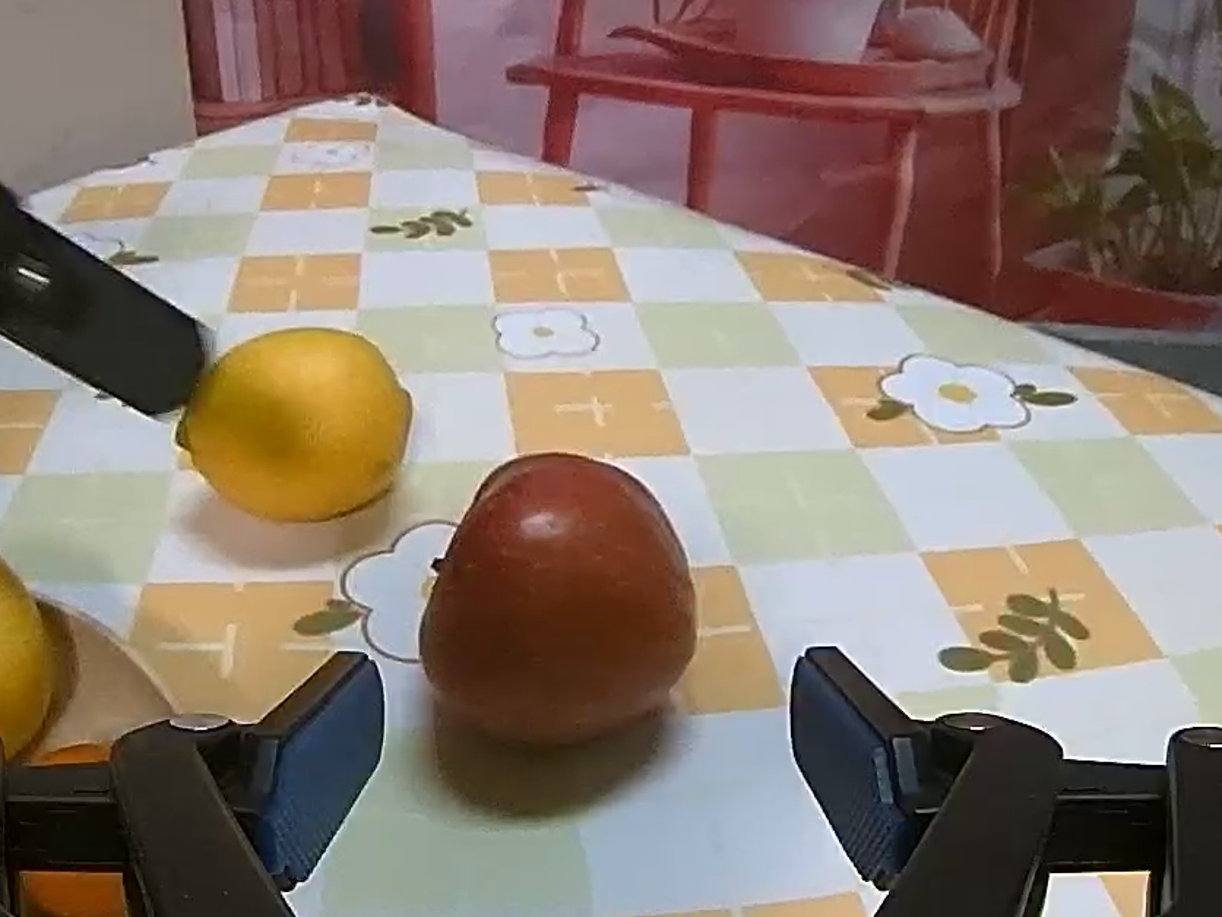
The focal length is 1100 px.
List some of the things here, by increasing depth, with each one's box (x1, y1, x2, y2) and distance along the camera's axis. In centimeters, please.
red apple: [421, 453, 696, 744], 21.8 cm
yellow lemon: [177, 328, 411, 522], 28.5 cm

